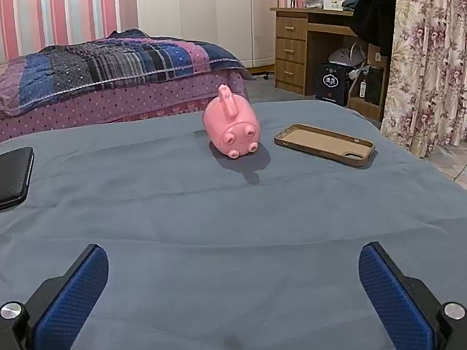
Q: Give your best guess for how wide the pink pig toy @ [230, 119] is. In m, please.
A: Looks like 0.072 metres.
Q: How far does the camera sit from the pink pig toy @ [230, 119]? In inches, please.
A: Depth: 16.2 inches.
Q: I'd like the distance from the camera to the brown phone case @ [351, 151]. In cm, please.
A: Around 43.8 centimetres.
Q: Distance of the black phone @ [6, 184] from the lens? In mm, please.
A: Around 349 millimetres.
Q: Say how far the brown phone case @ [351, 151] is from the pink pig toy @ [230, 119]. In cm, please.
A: I'd say 18.8 centimetres.
